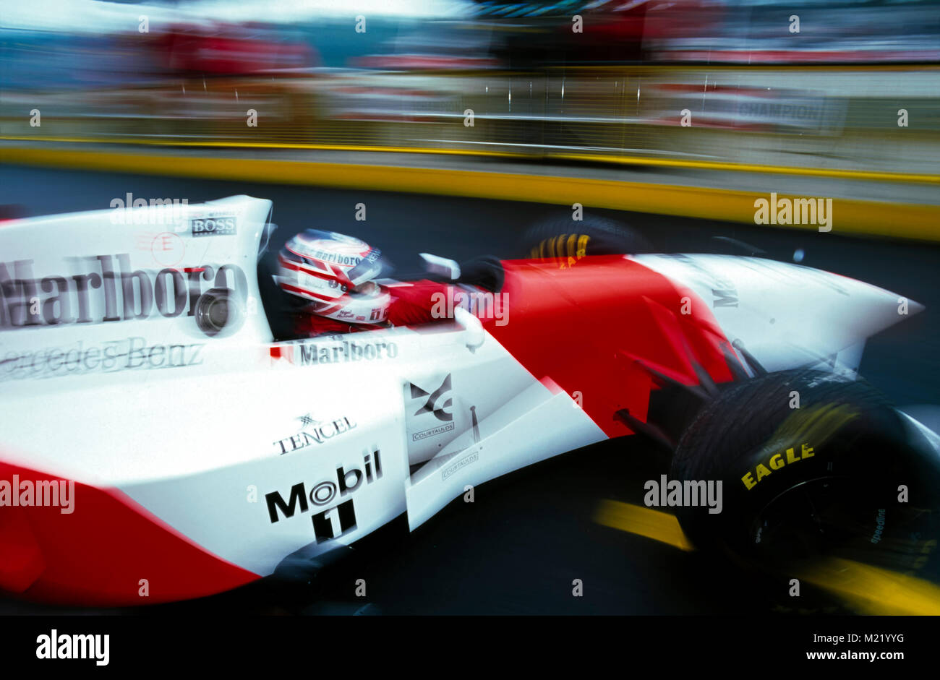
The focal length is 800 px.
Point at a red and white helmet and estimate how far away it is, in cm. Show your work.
Position in the image: (335, 276)
Endpoints: (284, 246), (387, 308)
Apparent size = √((387 - 284)² + (308 - 246)²) = 120 px
True size ≈ 31.0 cm
Depth = focal length · true size / apparent size = 800 · 31.0 / 120 = 206.7 cm
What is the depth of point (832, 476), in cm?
169.6
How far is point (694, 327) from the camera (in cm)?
201.7
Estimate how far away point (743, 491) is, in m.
1.696
